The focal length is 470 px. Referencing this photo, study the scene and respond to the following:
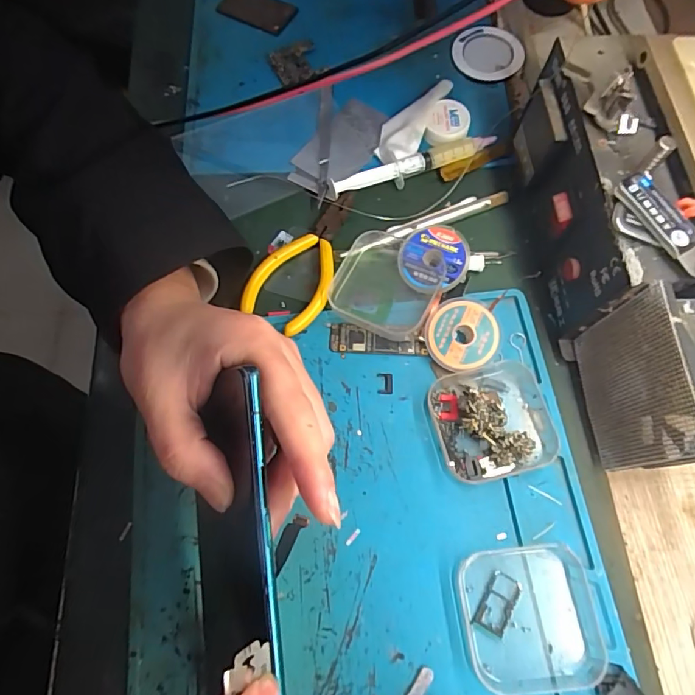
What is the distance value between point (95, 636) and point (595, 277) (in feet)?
1.04

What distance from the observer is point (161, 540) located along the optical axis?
0.26 meters

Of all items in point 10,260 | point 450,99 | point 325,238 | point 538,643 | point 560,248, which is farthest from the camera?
point 10,260

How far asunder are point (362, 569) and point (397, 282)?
174 mm

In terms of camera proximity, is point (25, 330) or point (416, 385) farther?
point (25, 330)

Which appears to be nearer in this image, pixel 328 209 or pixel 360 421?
pixel 360 421

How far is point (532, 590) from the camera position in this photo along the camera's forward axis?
246 mm

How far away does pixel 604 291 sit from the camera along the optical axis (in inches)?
9.58

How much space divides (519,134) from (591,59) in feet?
0.18

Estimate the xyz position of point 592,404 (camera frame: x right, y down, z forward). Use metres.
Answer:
(0.139, 0.032, 0.267)

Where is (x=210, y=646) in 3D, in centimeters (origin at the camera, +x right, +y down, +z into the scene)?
(-6.9, 15.1, 23.8)

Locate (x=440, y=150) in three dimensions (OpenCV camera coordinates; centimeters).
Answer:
(6.7, -14.1, 33.8)

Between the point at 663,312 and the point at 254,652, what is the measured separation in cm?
22.3

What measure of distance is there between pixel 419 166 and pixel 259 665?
0.31 m

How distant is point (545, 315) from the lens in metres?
0.31

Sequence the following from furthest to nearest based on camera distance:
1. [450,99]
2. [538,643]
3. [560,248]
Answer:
[450,99] → [560,248] → [538,643]

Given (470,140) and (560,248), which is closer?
(560,248)

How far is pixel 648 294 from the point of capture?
22.4 cm

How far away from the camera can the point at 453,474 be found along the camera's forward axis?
10.64 inches

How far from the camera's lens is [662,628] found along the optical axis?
24.9 centimetres

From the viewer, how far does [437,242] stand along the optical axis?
31.0 cm

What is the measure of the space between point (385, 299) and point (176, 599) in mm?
208

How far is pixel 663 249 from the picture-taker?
0.22 meters
